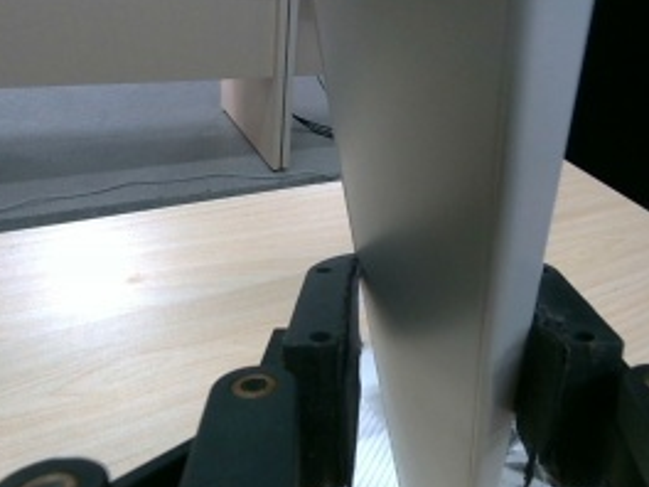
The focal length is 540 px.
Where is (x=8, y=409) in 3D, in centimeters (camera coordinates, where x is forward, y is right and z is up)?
(29.7, -16.5, -8.8)

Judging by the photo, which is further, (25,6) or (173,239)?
(25,6)

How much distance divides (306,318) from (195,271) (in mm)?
331

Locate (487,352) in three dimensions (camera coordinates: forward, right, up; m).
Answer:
(0.076, 0.024, -0.016)

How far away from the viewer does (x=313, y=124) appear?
7.405 ft

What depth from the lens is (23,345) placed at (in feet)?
1.093

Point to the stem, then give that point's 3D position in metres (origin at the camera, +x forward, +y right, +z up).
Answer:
(456, 271), at (0.074, 0.019, -0.004)

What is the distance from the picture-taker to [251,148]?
2.094 meters

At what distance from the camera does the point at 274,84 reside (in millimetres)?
1768

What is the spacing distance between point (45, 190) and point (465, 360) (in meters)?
1.860

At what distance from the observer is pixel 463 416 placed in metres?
0.089

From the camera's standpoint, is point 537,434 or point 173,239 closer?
point 537,434

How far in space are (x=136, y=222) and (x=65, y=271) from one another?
0.237 feet

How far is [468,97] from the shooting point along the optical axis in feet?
0.189

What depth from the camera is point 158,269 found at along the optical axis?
401mm

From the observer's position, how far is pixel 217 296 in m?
0.382

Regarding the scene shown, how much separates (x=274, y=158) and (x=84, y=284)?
1586 millimetres

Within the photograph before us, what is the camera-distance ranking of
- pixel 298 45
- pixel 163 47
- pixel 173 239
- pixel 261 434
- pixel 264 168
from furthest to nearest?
pixel 264 168
pixel 298 45
pixel 163 47
pixel 173 239
pixel 261 434
